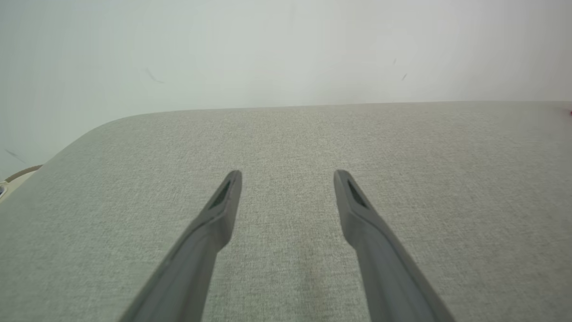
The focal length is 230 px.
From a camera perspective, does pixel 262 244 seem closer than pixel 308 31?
Yes

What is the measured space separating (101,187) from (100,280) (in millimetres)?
103

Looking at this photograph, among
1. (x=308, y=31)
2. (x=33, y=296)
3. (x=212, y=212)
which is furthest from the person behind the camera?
(x=308, y=31)

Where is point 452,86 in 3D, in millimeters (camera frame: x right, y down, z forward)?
(391, -175, 537)

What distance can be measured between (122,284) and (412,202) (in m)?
0.212

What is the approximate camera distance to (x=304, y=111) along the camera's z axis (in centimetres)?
35.2

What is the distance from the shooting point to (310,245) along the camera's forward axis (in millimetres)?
159

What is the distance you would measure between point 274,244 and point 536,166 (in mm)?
269

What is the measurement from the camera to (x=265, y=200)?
191 millimetres

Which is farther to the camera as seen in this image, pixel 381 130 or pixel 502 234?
pixel 381 130

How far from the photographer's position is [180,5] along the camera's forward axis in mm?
416

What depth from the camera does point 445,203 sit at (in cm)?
18.4

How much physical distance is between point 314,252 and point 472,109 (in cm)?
36.7

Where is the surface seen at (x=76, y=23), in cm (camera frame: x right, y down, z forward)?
(-40.9, -26.8, 41.9)

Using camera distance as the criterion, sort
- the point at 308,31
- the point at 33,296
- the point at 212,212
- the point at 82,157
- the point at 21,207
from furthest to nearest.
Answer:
the point at 308,31 → the point at 82,157 → the point at 21,207 → the point at 33,296 → the point at 212,212

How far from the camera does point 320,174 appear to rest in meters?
0.214

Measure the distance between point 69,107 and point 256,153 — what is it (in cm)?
54.4

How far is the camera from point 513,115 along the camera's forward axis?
0.333 m

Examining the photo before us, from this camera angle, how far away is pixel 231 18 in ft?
1.423

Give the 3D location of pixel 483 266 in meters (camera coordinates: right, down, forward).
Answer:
(0.125, 0.067, 0.146)

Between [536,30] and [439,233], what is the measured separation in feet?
2.098

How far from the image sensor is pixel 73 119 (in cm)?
52.0

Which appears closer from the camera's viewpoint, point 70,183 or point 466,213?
point 466,213
